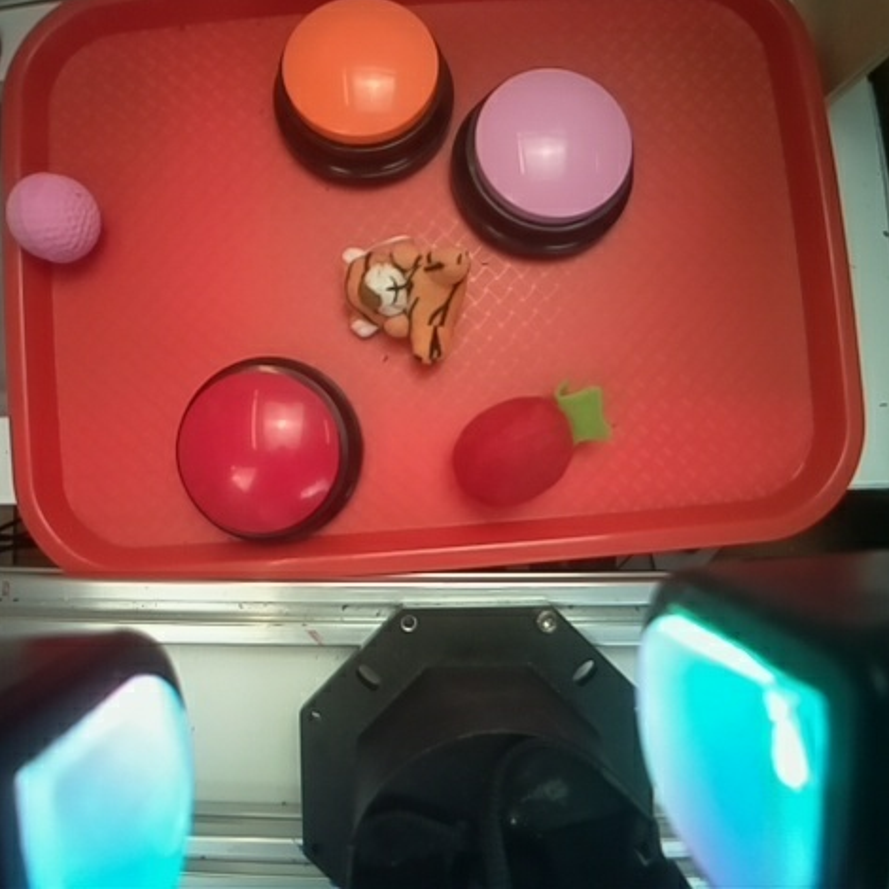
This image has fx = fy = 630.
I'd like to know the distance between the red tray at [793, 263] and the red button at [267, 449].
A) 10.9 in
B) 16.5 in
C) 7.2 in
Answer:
A) 10.9 in
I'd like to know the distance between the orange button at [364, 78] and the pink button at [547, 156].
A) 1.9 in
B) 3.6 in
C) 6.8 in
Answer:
B) 3.6 in
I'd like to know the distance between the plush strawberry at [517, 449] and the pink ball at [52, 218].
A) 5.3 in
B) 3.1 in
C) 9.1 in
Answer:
C) 9.1 in
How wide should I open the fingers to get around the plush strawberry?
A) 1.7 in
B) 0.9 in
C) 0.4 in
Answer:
A) 1.7 in
